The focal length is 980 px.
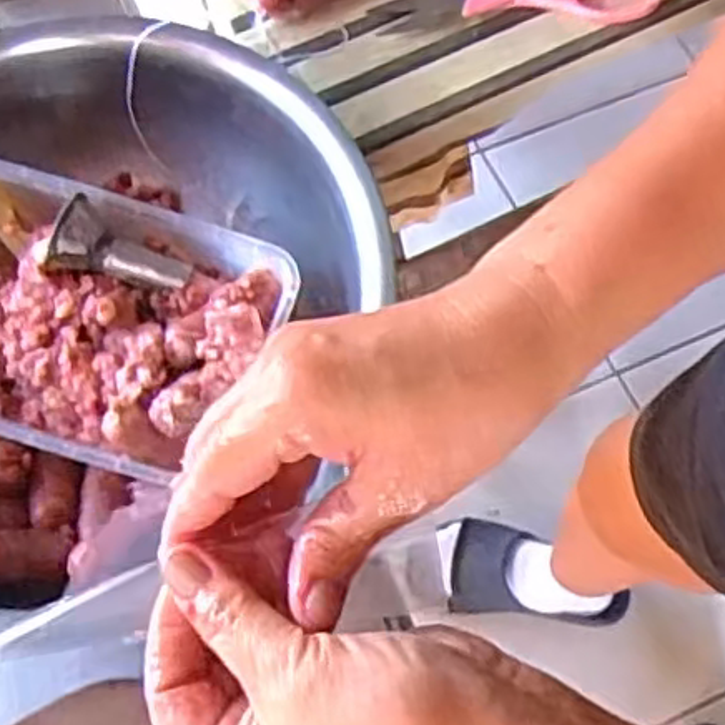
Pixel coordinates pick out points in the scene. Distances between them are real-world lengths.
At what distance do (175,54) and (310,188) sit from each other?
0.403 feet

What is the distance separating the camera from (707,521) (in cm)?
63.9

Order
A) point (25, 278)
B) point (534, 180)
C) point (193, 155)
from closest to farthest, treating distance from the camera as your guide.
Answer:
point (25, 278) < point (193, 155) < point (534, 180)

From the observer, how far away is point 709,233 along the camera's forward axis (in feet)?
1.05

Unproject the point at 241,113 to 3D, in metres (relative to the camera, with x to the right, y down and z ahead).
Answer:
(-0.077, -0.160, 0.611)

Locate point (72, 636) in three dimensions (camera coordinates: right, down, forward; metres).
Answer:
(-0.143, 0.133, 0.490)

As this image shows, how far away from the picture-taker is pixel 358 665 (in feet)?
0.95

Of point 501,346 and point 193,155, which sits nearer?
point 501,346

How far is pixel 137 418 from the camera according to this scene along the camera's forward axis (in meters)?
0.55

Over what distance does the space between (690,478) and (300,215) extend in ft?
0.99

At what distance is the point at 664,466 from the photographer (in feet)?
2.21

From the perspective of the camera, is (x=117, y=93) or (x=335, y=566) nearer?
(x=335, y=566)

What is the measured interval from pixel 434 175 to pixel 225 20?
195 mm

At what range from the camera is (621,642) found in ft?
3.90

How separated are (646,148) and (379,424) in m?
0.14

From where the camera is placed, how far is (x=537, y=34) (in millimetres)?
667

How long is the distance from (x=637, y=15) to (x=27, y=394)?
18.91 inches

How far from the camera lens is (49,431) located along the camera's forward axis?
581mm

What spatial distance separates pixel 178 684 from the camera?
0.32 meters

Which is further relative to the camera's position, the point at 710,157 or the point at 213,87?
the point at 213,87

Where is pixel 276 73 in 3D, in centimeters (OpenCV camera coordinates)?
(-5.2, -17.7, 57.9)

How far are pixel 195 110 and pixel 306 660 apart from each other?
432 millimetres

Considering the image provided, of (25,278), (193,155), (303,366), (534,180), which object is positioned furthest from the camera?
(534,180)
